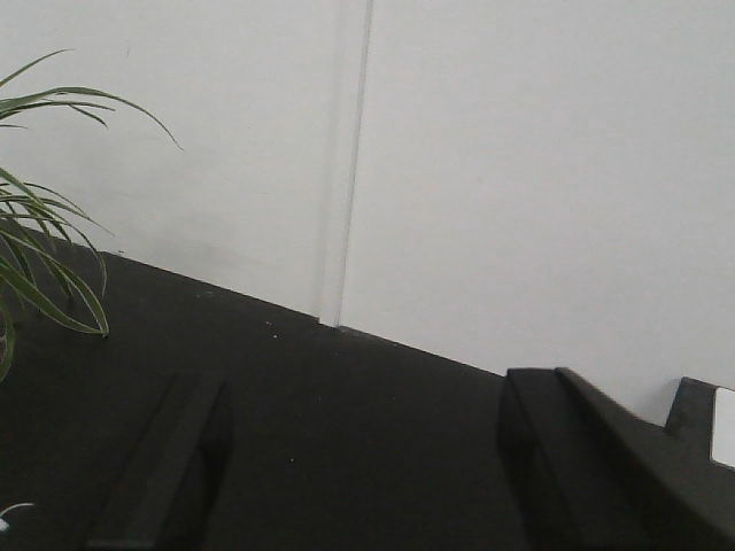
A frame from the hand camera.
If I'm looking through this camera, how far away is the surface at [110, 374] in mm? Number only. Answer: 616
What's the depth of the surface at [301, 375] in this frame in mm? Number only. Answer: 659
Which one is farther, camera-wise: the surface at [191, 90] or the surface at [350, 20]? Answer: surface at [191, 90]
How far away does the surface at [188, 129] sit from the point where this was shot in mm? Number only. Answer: 816
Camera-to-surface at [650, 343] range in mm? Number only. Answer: 637
